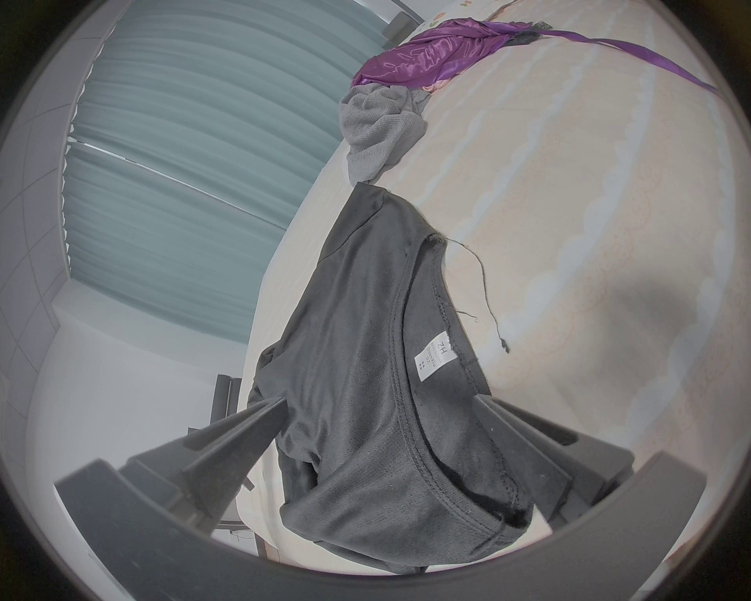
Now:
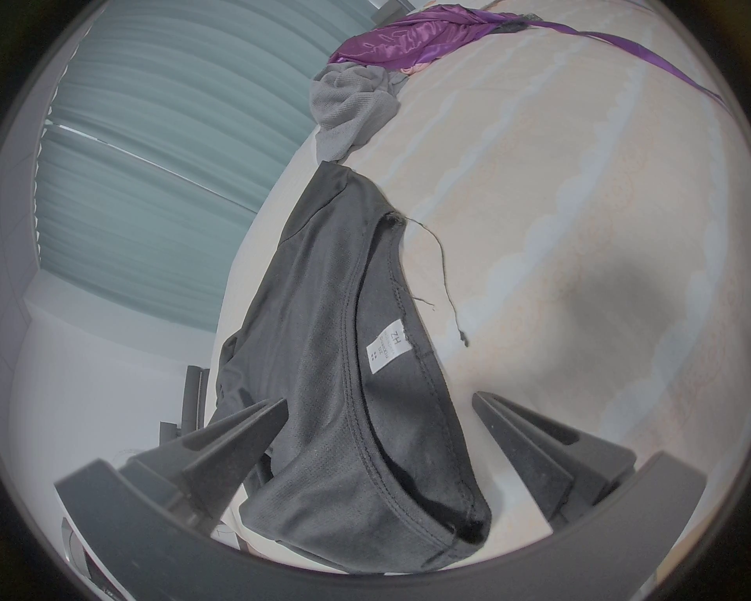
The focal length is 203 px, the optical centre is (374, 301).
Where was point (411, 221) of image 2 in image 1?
[452, 241]
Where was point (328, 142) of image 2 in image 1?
[359, 162]
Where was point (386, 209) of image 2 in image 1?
[428, 231]
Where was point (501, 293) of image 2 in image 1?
[537, 307]
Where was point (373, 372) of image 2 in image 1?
[422, 380]
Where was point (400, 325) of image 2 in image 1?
[445, 336]
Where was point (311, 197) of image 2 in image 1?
[349, 216]
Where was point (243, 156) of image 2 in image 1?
[271, 174]
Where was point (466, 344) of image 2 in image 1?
[507, 351]
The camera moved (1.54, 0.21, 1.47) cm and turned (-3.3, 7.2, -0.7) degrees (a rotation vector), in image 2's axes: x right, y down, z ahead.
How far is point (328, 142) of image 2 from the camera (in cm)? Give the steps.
In image 1: (359, 162)
Lens distortion: too large to triangulate
Depth by eye ~ 27.0 cm
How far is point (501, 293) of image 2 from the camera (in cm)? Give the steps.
In image 1: (537, 307)
Lens distortion: too large to triangulate
Depth by eye ~ 8.6 cm
